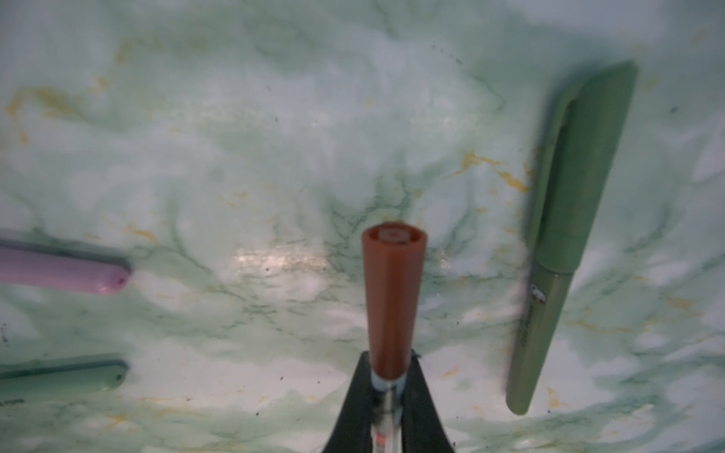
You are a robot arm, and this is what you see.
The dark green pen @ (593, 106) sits 6.9 cm from the camera.
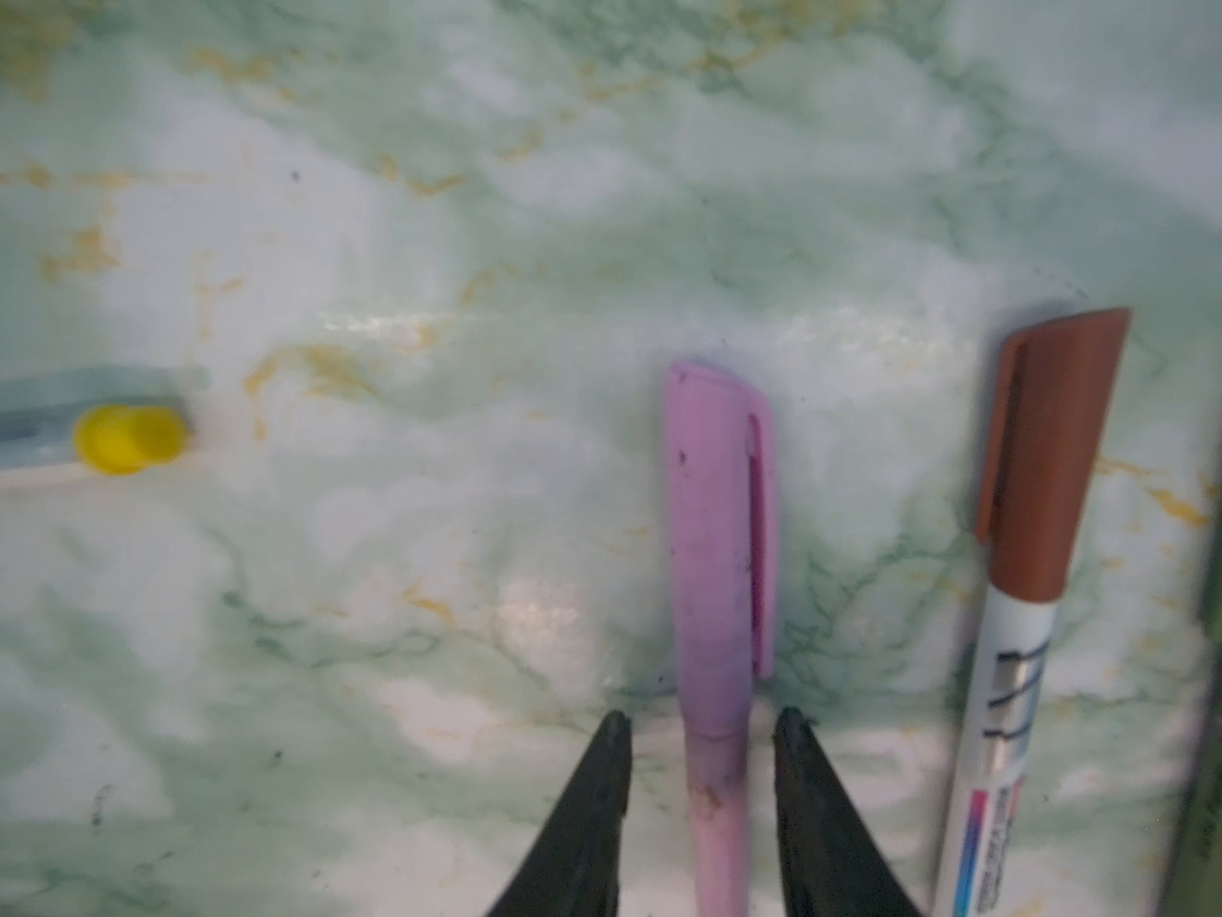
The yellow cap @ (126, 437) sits 7.5 cm from the camera.
